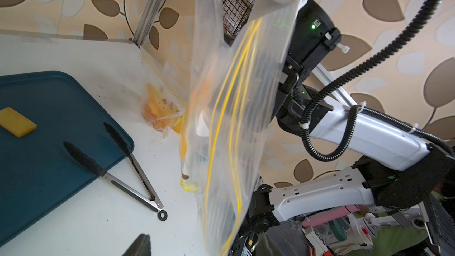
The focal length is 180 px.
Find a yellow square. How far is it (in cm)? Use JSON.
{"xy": [6, 117], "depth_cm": 31.8}
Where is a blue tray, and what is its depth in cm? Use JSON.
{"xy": [15, 176], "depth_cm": 29.0}
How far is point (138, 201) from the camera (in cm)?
39.7
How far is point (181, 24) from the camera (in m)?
0.70
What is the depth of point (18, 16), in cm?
44.4
